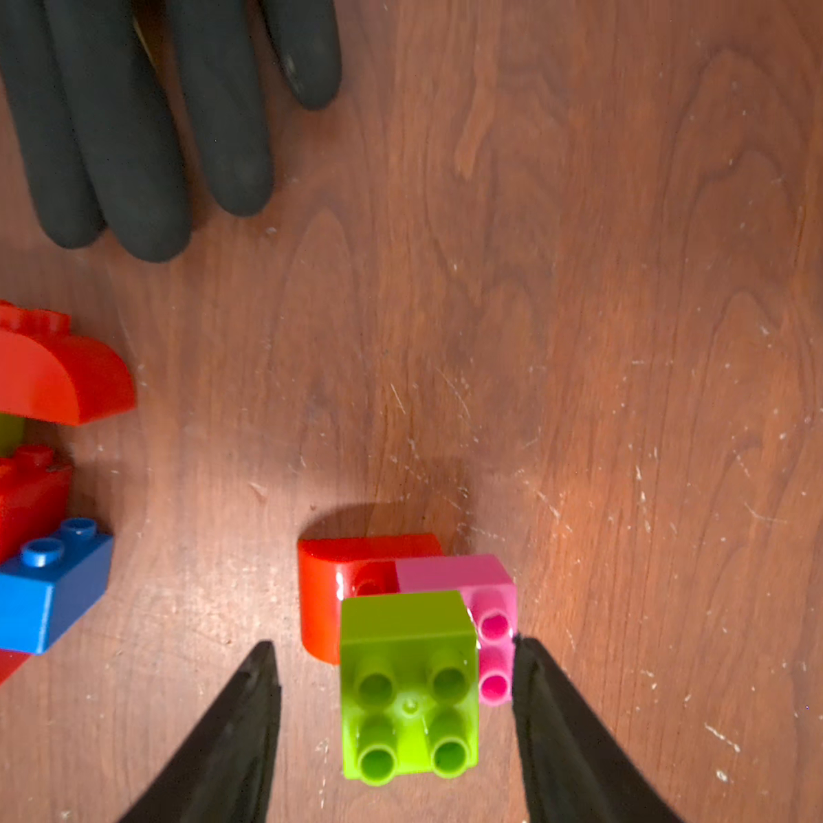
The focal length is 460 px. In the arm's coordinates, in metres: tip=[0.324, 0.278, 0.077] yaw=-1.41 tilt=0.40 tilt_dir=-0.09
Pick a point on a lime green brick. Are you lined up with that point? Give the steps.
Lime green brick: pixel (408, 687)
Going straight down, the gripper lands at: (403, 665)
Error right in the picture ≈ 0.001 m
Error up in the picture ≈ -0.004 m
Picture right, in the arm's axes = (cos(yaw), sin(yaw)) = (cos(-1.41), sin(-1.41)) = (0.160, -0.987)
Picture up, in the arm's axes = (-sin(yaw), cos(yaw)) = (0.987, 0.160)
Move = error right · picture right + error up · picture up = 0.001 · (0.160, -0.987) + (-0.004) · (0.987, 0.160) = (-0.004, -0.002) m
New position = tip + move = (0.324, 0.278) + (-0.004, -0.002) = (0.320, 0.276) m
Distance to move = √((-0.004)² + (-0.002)²) = 0.004 m
Lined up (within 0.02 m)? 0.004 < 0.02, so yes
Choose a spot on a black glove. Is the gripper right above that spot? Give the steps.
Black glove: pixel (135, 129)
Going straight down, the gripper lands at: (403, 665)
Error right in the picture ≈ -0.067 m
Error up in the picture ≈ 0.115 m
Picture right, in the arm's axes = (cos(yaw), sin(yaw)) = (cos(-1.41), sin(-1.41)) = (0.160, -0.987)
Picture up, in the arm's axes = (-sin(yaw), cos(yaw)) = (0.987, 0.160)
Move = error right · picture right + error up · picture up = -0.067 · (0.160, -0.987) + 0.115 · (0.987, 0.160) = (0.103, 0.085) m
New position = tip + move = (0.324, 0.278) + (0.103, 0.085) = (0.427, 0.363) m
Distance to move = √(0.103² + 0.085²) = 0.134 m
Lined up (within 0.02 m)? 0.134 ≥ 0.02, so no
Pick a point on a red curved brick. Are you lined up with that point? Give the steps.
Red curved brick: pixel (327, 593)
Going straight down, the gripper lands at: (403, 665)
Error right in the picture ≈ -0.018 m
Error up in the picture ≈ -0.006 m, after correcting for the viewing angle (in raw pixels, the point is above the landing spot)
Picture right, in the arm's axes = (cos(yaw), sin(yaw)) = (cos(-1.41), sin(-1.41)) = (0.160, -0.987)
Picture up, in the arm's axes = (-sin(yaw), cos(yaw)) = (0.987, 0.160)
Move = error right · picture right + error up · picture up = -0.018 · (0.160, -0.987) + (-0.006) · (0.987, 0.160) = (-0.009, 0.017) m
New position = tip + move = (0.324, 0.278) + (-0.009, 0.017) = (0.315, 0.295) m
Distance to move = √((-0.009)² + 0.017²) = 0.019 m
Lined up (within 0.02 m)? 0.019 < 0.02, so yes
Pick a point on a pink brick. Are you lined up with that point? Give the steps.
Pink brick: pixel (488, 606)
Going straight down, the gripper lands at: (403, 665)
Error right in the picture ≈ 0.025 m
Error up in the picture ≈ -0.001 m
Picture right, in the arm's axes = (cos(yaw), sin(yaw)) = (cos(-1.41), sin(-1.41)) = (0.160, -0.987)
Picture up, in the arm's axes = (-sin(yaw), cos(yaw)) = (0.987, 0.160)
Move = error right · picture right + error up · picture up = 0.025 · (0.160, -0.987) + (-0.001) · (0.987, 0.160) = (0.003, -0.025) m
New position = tip + move = (0.324, 0.278) + (0.003, -0.025) = (0.327, 0.253) m
Distance to move = √(0.003² + (-0.025)²) = 0.025 m
Lined up (within 0.02 m)? 0.025 ≥ 0.02, so no
